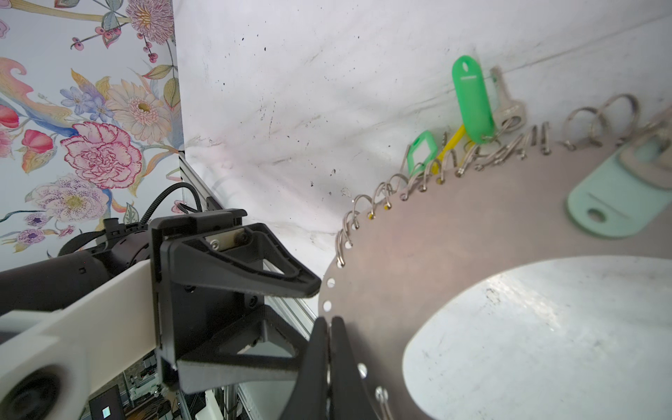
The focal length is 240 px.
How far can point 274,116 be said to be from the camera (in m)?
0.30

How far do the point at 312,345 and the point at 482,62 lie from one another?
6.55 inches

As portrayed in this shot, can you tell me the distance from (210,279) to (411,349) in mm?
190

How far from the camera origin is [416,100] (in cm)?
17.0

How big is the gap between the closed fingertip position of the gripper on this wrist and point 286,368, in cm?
4.4

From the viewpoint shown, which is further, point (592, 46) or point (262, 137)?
point (262, 137)

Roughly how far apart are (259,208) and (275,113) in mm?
146

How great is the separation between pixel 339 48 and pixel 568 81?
15.9 cm

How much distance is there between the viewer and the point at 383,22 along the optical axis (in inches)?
6.95

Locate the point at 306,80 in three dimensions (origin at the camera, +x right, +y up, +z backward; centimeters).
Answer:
(-2.1, 11.5, -24.5)

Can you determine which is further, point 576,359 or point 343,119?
point 343,119

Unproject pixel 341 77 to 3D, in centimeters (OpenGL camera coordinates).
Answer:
(1.4, 10.3, -21.2)

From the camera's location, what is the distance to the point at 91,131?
0.51 meters

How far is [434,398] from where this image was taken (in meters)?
0.21

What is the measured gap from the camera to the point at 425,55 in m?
0.16

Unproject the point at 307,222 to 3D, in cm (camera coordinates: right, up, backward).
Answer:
(-2.4, -2.8, -29.1)

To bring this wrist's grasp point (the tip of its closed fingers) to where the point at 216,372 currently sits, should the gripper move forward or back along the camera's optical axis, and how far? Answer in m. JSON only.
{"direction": "forward", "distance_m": 0.034}

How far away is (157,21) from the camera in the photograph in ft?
1.66

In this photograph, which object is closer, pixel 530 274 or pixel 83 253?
pixel 530 274

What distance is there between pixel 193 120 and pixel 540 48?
1.842 ft

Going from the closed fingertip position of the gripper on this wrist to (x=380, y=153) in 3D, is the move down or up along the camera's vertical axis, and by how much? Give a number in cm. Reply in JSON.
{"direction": "up", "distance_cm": 8.7}

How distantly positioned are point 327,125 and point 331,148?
0.02 meters

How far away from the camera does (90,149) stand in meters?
0.52

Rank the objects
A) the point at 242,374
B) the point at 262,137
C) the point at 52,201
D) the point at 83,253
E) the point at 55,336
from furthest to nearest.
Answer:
1. the point at 52,201
2. the point at 262,137
3. the point at 83,253
4. the point at 242,374
5. the point at 55,336

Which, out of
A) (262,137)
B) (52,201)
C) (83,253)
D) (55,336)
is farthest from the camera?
(52,201)

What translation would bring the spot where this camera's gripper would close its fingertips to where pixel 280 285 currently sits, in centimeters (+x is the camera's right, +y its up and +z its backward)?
(-2.2, 1.0, -2.4)

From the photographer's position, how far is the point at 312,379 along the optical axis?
6.4 centimetres
